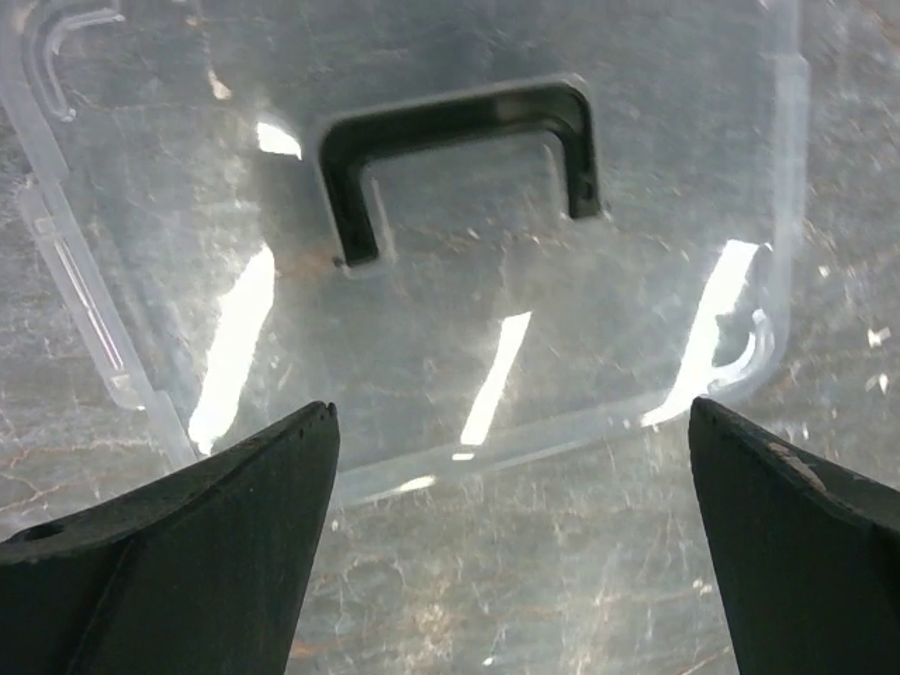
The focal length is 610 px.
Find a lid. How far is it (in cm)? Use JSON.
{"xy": [419, 211], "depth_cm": 19.8}
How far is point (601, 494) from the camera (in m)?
0.259
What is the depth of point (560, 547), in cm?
26.5
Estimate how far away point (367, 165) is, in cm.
16.9
